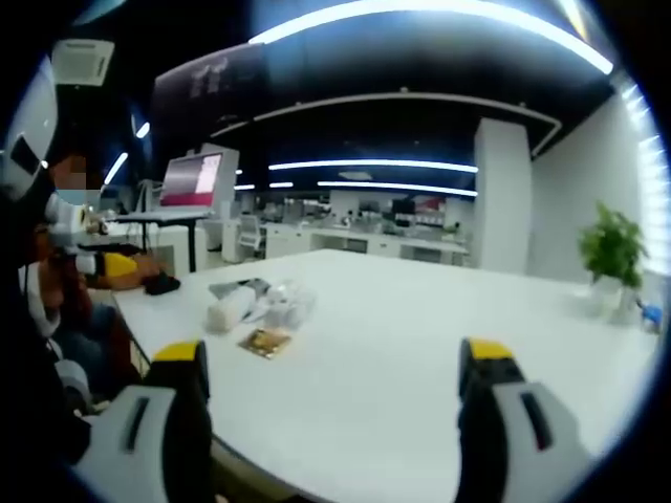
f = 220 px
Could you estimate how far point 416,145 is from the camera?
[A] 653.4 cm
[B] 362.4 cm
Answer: B
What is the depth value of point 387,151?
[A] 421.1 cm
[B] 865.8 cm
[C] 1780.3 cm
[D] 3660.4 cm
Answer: A
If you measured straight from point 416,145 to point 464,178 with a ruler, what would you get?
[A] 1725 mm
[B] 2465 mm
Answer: A
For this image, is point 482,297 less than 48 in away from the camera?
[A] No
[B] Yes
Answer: B
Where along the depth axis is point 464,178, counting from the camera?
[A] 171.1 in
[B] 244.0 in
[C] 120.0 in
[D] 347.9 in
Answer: A
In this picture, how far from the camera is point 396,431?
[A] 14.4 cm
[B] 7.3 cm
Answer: A
